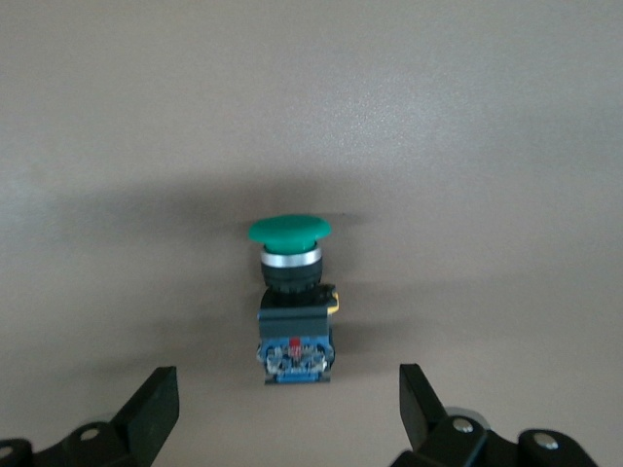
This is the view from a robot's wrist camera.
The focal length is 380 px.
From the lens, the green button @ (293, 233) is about 175 millimeters away.
